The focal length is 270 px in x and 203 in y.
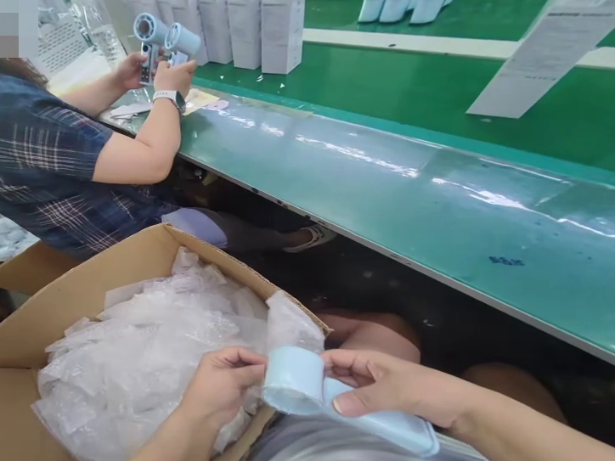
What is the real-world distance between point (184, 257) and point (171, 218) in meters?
0.147

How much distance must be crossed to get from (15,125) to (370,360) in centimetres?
59.4

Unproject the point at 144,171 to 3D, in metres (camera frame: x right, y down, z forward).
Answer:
(-0.298, -0.154, 0.452)

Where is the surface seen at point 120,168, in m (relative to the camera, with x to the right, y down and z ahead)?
(-0.328, -0.157, 0.421)

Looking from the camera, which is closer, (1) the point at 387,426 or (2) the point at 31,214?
(1) the point at 387,426

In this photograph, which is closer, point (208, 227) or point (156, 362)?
point (156, 362)

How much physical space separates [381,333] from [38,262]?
3.549ft

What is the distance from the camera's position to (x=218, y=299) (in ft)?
2.156

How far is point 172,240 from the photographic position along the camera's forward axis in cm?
57.4

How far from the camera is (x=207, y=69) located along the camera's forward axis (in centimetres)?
79.6

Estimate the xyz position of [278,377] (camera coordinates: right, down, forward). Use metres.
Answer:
(-0.025, 0.186, 0.248)

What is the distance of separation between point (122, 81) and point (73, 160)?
424 millimetres

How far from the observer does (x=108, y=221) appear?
0.523 metres

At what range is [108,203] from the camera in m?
0.506

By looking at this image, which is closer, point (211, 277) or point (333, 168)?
point (333, 168)

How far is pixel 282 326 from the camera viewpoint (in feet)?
1.185

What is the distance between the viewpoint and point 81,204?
17.93 inches

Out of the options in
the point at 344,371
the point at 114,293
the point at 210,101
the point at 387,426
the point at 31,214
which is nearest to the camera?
the point at 387,426

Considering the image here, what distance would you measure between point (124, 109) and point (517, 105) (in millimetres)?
770

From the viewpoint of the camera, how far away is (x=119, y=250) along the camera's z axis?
1.553 ft

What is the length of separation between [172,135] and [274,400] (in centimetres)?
59.4

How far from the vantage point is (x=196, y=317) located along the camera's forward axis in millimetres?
585

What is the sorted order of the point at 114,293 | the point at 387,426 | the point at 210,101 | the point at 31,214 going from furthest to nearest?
the point at 210,101 > the point at 114,293 > the point at 31,214 > the point at 387,426
